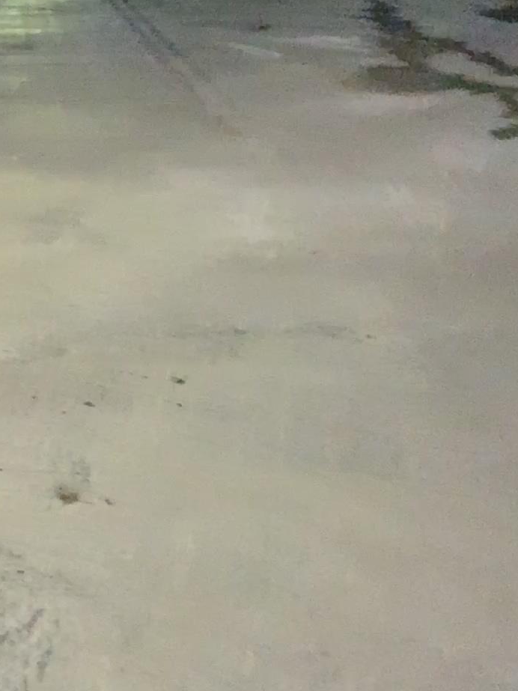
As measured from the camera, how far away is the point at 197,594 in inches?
90.5

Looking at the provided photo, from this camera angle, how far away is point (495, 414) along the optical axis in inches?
117

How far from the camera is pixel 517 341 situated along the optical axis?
11.0ft

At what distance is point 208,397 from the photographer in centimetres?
301

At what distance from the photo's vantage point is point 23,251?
3905 millimetres

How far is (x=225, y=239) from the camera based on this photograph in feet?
13.2

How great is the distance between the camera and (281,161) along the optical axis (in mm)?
4827

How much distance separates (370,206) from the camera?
4331 mm

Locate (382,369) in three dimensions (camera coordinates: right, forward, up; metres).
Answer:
(0.32, 3.18, -0.06)

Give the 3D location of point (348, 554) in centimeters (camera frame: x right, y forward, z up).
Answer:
(18, 244, -42)

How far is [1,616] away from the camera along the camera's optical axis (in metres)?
2.21

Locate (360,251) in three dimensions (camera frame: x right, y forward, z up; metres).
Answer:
(0.33, 3.93, 0.31)
